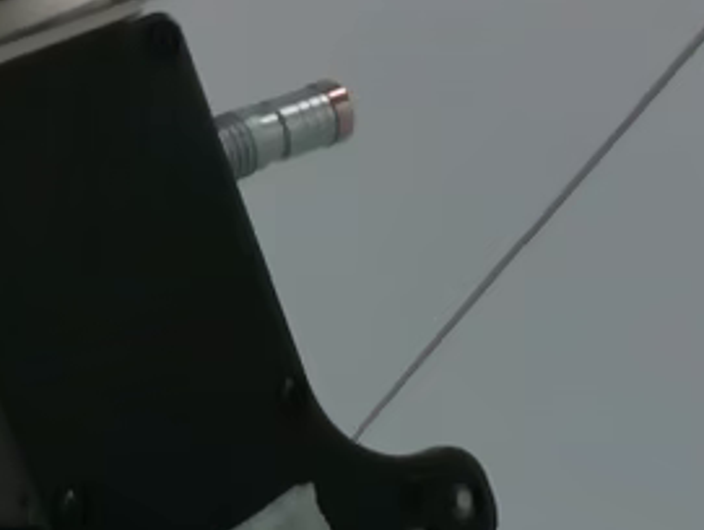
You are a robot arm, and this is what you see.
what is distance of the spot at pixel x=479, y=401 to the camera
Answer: 528 mm
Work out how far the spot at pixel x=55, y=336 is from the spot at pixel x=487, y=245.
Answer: 364 mm
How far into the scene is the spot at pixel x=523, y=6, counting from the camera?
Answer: 565 mm
